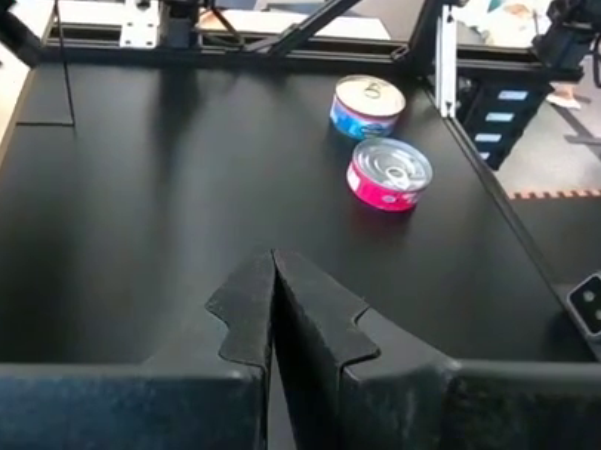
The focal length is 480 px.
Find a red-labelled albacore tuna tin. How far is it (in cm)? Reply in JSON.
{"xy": [391, 169], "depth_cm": 51.4}
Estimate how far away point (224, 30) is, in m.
0.721
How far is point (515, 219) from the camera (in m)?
0.521
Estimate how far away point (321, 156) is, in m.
0.567
